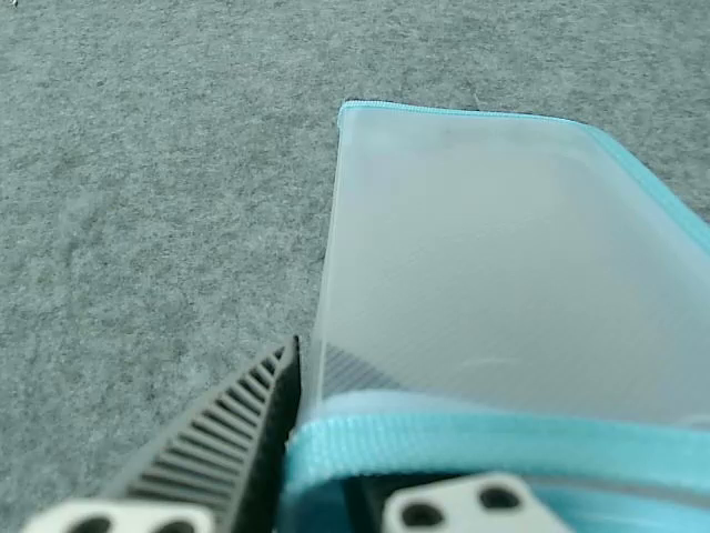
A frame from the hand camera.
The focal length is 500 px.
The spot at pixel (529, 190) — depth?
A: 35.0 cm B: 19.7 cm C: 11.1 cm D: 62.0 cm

B

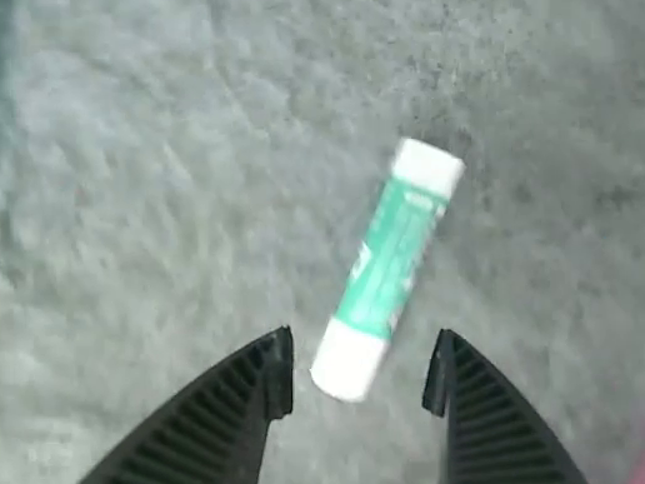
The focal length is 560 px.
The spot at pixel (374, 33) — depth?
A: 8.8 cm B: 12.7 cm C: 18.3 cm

C

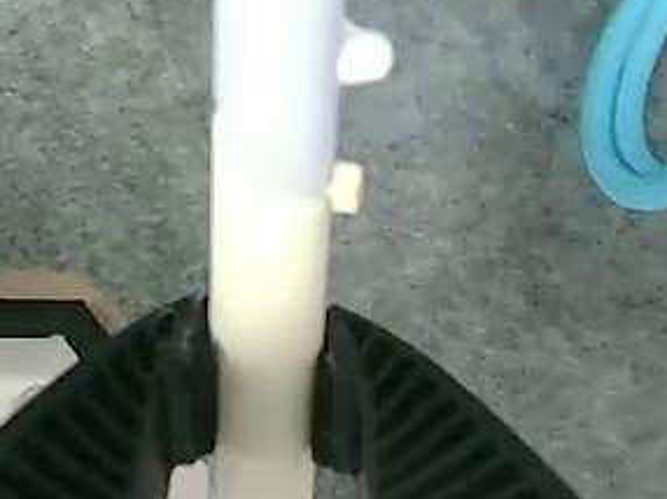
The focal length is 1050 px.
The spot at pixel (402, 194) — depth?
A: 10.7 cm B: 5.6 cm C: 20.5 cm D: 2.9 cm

C

